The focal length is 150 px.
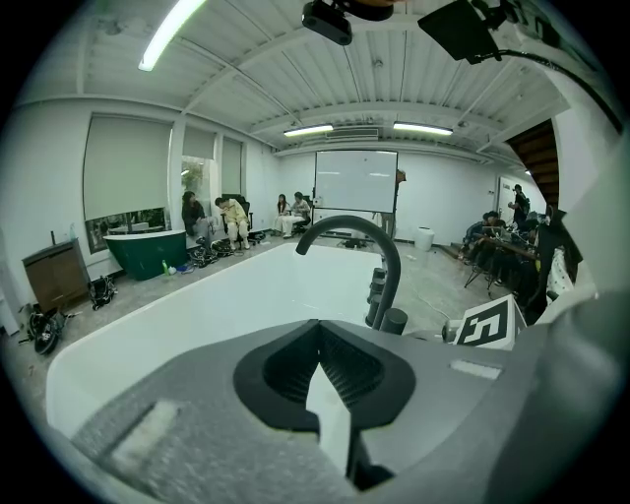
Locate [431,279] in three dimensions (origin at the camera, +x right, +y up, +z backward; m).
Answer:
(1.615, -0.429, -1.738)

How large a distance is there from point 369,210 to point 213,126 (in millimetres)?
3527

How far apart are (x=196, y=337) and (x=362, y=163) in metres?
2.333

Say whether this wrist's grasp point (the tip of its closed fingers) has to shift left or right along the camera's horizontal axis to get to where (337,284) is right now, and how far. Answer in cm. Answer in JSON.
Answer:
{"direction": "right", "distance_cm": 11.9}

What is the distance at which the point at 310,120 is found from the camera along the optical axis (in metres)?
2.669

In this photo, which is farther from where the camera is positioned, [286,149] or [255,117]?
[286,149]

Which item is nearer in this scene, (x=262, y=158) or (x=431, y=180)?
(x=431, y=180)

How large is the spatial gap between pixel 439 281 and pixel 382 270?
1.876 m

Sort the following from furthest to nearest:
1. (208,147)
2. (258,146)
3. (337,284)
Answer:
(258,146)
(208,147)
(337,284)

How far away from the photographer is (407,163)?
306.9 centimetres

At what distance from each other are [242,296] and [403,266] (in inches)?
89.77

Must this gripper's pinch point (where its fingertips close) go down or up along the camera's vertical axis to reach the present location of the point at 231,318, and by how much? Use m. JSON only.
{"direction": "down", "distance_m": 0.245}

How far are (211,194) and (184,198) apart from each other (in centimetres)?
71.7

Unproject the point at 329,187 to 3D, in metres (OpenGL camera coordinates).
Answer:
(0.200, 0.892, -2.073)

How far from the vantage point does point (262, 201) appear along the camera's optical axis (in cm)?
395.6

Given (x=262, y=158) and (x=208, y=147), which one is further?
(x=262, y=158)

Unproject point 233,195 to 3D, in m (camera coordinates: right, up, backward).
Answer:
(-1.937, 1.258, -3.149)

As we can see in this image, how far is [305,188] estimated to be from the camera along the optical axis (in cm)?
416.0

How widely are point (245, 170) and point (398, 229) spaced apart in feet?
13.699

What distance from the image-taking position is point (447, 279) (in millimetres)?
1702

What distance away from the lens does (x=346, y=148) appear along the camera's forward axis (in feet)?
10.909

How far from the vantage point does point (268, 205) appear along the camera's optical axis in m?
4.202

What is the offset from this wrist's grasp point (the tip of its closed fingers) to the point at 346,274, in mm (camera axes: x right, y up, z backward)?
(176, -103, -770)

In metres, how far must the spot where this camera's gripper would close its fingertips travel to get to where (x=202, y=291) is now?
0.643

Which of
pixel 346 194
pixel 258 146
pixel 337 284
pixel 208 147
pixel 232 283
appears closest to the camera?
pixel 232 283

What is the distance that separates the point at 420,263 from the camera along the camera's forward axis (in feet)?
7.420

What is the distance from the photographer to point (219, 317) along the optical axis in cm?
50.4
